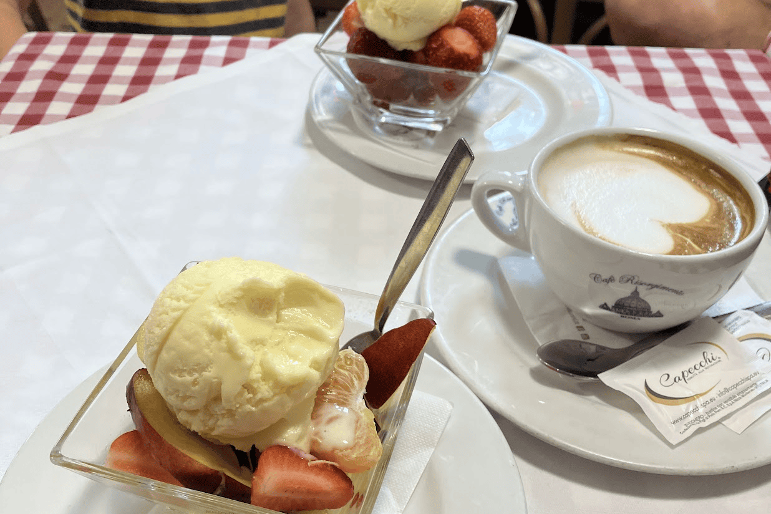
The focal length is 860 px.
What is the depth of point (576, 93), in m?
0.50
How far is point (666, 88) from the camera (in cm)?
53.1
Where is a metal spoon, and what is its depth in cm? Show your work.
Position in the image: (418, 238)
Endpoints: (360, 352), (466, 143)
Span in pixels = √((466 − 360)² + (352 − 143)²) = 234 px
Actual span ≈ 8.7 cm
Depth = focal length × actual span ÷ span in pixels = 860 × 8.7 ÷ 234 = 32.0 cm
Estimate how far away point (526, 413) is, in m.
0.30
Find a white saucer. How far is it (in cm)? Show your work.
Position in the image: (486, 118)
Endpoints: (329, 140), (607, 93)
Span in pixels = √((607 − 329)² + (140 − 93)²) = 282 px
Actual span ≈ 16.0 cm
Depth = focal length × actual span ÷ span in pixels = 860 × 16.0 ÷ 282 = 48.8 cm
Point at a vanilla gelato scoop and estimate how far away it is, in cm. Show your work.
Position in the image: (242, 350)
Endpoints: (143, 328), (330, 370)
Span in pixels = √((330 − 143)² + (370 − 328)²) = 192 px
Actual span ≈ 6.0 cm
Depth = focal length × actual span ÷ span in pixels = 860 × 6.0 ÷ 192 = 26.9 cm
